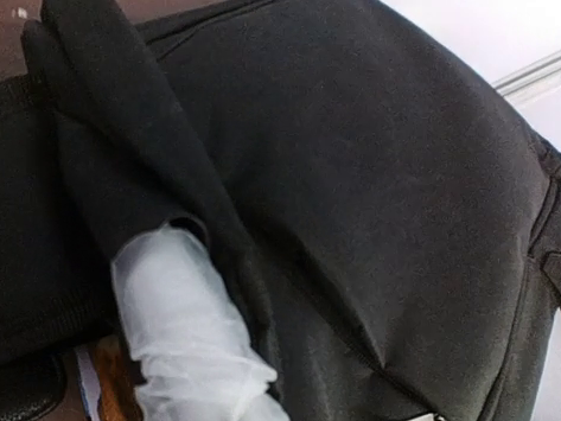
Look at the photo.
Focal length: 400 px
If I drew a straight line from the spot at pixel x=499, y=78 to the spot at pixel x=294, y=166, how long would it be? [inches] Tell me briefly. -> The spot at pixel x=499, y=78 and the spot at pixel x=294, y=166 are 28.7 in apart.
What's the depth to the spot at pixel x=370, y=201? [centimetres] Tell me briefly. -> Along the camera's viewing axis, the spot at pixel x=370, y=201 is 19.9 cm out.
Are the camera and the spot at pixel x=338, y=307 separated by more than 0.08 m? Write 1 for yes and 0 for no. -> 1
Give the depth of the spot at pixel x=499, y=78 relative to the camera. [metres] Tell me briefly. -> Looking through the camera, the spot at pixel x=499, y=78 is about 0.708 m away.
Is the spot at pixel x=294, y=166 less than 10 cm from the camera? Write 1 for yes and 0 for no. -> 0
